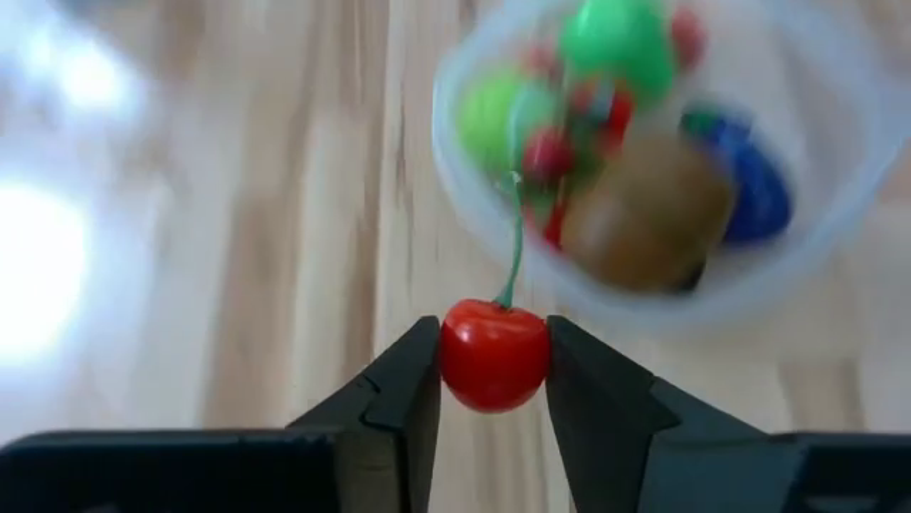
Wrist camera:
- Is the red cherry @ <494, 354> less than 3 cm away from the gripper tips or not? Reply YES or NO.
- YES
